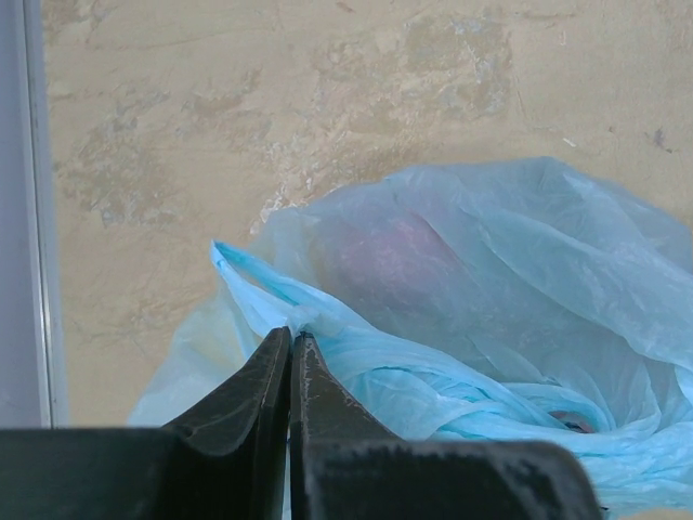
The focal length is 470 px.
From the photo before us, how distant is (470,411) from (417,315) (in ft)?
0.565

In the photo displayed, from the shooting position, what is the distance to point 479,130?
1.099 feet

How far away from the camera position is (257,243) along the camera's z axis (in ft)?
1.165

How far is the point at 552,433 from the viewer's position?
0.486 feet

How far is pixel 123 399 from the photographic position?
375 millimetres

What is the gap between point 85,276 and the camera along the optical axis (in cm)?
38.9

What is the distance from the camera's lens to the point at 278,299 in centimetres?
17.4

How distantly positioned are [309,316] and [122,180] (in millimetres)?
312

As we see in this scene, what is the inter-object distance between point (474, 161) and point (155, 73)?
0.274m

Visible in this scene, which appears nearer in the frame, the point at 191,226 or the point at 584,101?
the point at 584,101

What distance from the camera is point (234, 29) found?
0.376 meters

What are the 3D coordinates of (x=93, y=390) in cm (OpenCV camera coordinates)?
(-21.6, 11.1, 38.1)

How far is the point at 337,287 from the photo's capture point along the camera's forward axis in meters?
0.340

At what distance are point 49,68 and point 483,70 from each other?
380 mm

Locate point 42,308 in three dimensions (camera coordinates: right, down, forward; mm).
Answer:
(-286, 45, 418)

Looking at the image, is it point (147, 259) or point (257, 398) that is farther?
point (147, 259)

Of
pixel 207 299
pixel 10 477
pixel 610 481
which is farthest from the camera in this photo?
pixel 207 299

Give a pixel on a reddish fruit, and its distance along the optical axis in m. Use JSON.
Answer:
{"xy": [388, 246], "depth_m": 0.332}
